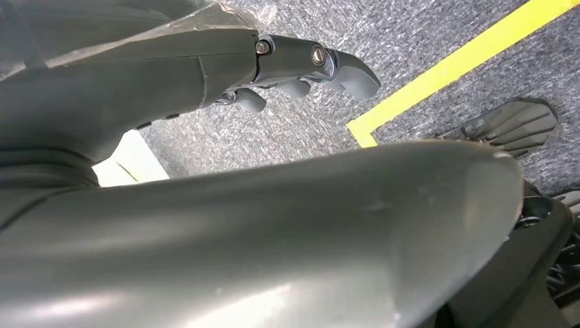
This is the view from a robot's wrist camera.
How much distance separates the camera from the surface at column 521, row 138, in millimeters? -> Roughly 561 mm from the viewpoint.
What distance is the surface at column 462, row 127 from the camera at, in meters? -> It's 0.618 m away.
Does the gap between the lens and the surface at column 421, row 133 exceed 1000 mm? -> no
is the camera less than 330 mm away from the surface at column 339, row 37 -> no
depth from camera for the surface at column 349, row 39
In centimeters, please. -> It's roughly 69.1 cm from the lens.
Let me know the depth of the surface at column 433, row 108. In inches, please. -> About 25.5 in from the camera.
